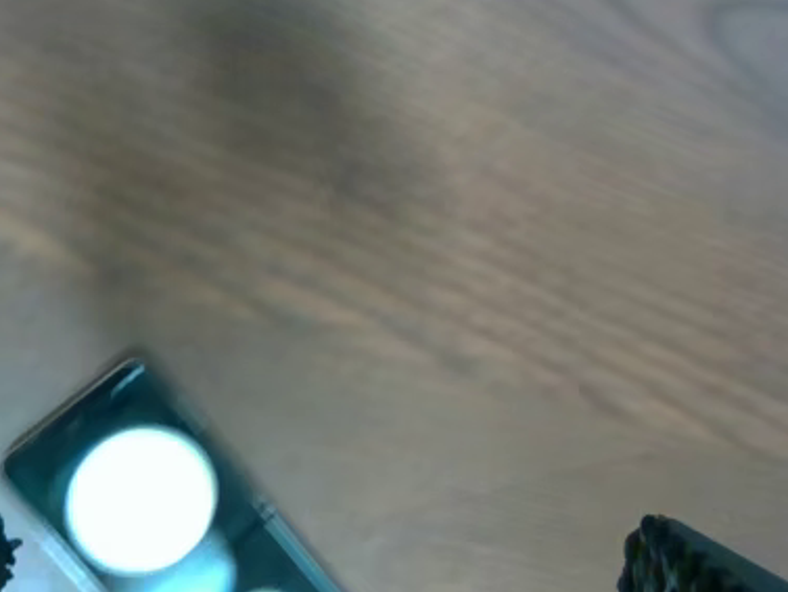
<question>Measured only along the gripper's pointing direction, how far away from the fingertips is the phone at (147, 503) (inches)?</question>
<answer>roughly 5.5 inches</answer>
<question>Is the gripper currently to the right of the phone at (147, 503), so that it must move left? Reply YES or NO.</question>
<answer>YES</answer>
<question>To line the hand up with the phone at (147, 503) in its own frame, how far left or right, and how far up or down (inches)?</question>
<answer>2.6 inches to the left, 4.5 inches down</answer>
